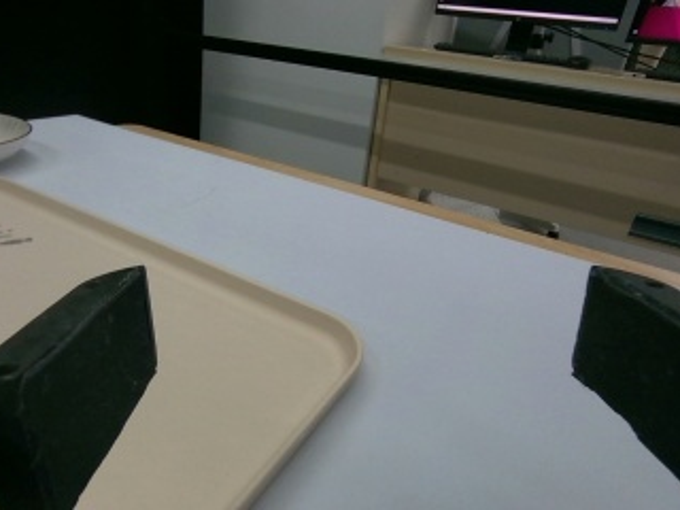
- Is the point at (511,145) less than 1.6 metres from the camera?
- yes
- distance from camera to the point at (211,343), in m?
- approx. 0.238 metres
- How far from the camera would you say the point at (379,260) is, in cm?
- approx. 35.1 centimetres
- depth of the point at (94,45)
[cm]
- approx. 115.4 centimetres
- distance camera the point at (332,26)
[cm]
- approx. 138.8 centimetres
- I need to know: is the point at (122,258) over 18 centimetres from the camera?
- yes
